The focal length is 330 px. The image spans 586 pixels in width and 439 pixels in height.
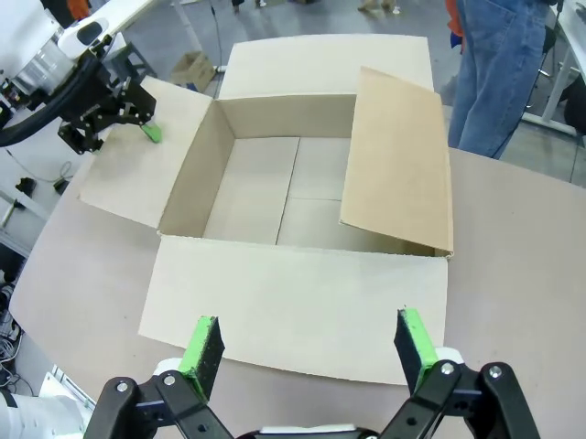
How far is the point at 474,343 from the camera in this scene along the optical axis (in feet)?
1.17

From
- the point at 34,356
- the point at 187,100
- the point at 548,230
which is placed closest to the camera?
the point at 548,230

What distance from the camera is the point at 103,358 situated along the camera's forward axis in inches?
17.43

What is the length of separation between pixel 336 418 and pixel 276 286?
18.3cm

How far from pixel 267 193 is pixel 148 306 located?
0.25m

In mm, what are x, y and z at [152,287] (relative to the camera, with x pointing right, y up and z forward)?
(-173, -74, 377)

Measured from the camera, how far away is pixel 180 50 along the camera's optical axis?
94.89 inches

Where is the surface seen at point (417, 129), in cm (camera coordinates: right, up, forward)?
(14.9, 11.8, 36.7)

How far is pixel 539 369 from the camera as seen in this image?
1.034 feet

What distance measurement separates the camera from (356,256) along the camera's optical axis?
1.097 feet

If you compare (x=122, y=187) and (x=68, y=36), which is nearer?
(x=68, y=36)

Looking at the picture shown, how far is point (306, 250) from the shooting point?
13.80 inches

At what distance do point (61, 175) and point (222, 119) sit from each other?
85.05 inches

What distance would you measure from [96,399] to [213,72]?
215.2 cm

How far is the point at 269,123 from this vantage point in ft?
1.77

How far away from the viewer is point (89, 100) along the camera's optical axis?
1.062ft

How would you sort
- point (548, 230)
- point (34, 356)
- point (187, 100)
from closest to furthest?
point (548, 230) < point (187, 100) < point (34, 356)

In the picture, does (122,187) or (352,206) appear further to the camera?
(122,187)

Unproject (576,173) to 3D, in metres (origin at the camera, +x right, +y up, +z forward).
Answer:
(1.462, 0.282, 1.244)

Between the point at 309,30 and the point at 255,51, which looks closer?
the point at 255,51

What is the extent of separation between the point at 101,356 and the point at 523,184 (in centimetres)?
73.3

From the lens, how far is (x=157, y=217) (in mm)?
403
